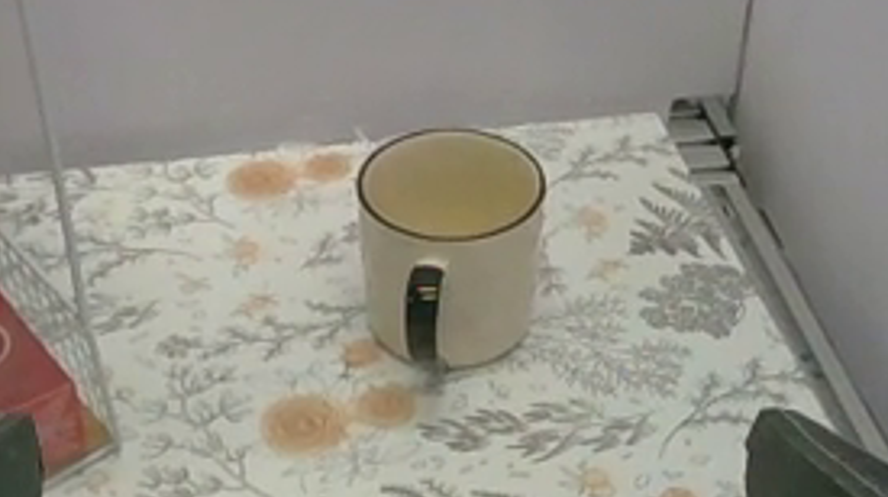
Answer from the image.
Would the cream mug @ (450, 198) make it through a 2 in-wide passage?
no
